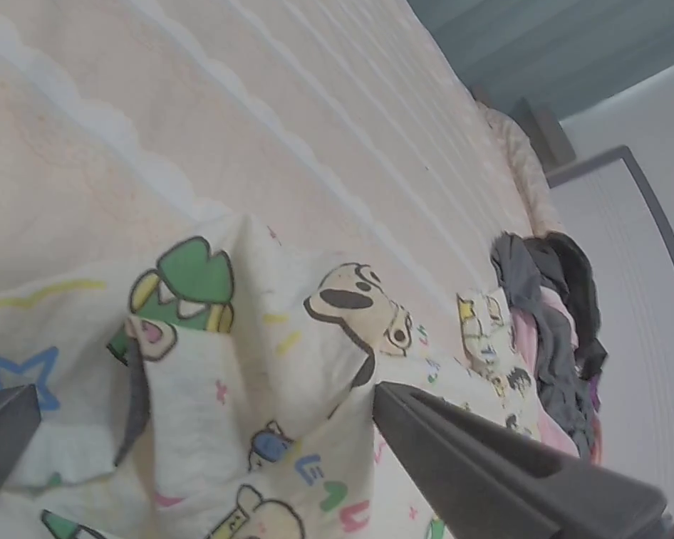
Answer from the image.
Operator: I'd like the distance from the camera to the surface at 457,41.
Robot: 1293 mm.
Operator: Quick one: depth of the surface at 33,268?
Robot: 74 mm.
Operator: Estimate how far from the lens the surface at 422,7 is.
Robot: 1168 mm.
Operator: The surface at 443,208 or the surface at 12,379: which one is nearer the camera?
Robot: The surface at 12,379.
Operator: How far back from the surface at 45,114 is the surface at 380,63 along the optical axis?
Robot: 322 mm.
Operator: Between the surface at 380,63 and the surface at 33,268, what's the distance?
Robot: 432 mm.
